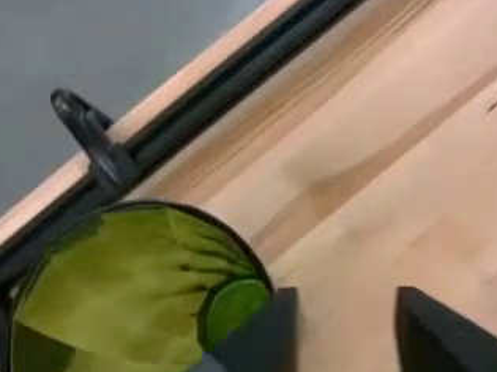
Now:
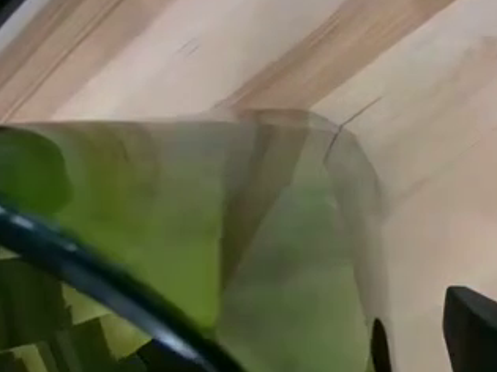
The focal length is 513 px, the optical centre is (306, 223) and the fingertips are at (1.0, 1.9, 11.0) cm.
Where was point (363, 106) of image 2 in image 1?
[288, 270]
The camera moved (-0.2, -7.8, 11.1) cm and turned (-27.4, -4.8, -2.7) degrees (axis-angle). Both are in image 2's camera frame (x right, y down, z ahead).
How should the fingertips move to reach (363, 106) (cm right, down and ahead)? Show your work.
Match in image 1: (288, 270)
Lens distortion: small
Without the rotation = (288, 270) rotated by (27.4, 4.8, 2.7) degrees = (336, 14)
Disparity in y = 14 - 106 = -92 px
Pixels from centre = 14 - 223 = -209 px
Depth = (focal length · move down - pixels from centre · move ahead) / disparity = (513 · (-7.8) - (-209) · 11.1) / (-92) = (-4001.4 - (-2319.9)) / (-92) = -1681.5 / (-92) = 18.3 cm
Right of the camera = (x - centre x) · depth / focal length = (363 - 306) · 18.3 / 513 = 2.0 cm
Down from the camera = (y - centre y) · depth / focal length = (106 - 223) · 18.3 / 513 = -4.2 cm
From the fingertips = (right, down, depth) - fingertips = (2.0, -4.2, 18.3) - (1.0, 1.9, 11.0) = (1.0, -6.1, 7.3) cm
Between the fingers? no
